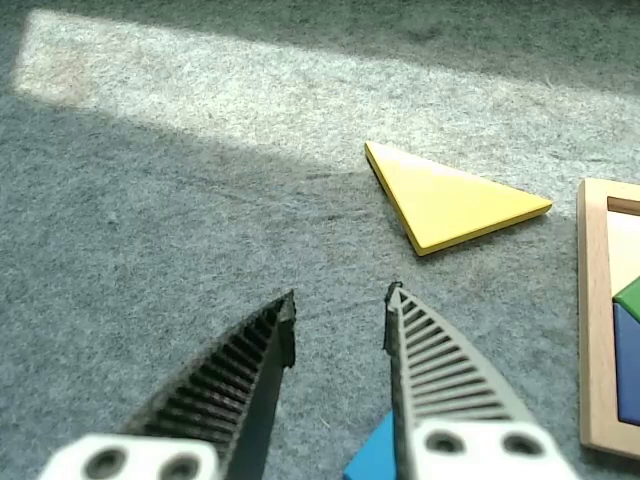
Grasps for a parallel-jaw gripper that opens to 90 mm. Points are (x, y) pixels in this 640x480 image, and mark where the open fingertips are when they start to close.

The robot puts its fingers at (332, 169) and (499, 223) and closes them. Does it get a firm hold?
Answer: No

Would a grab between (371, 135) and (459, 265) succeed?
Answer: Yes

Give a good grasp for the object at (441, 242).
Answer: [[412, 276], [459, 162]]

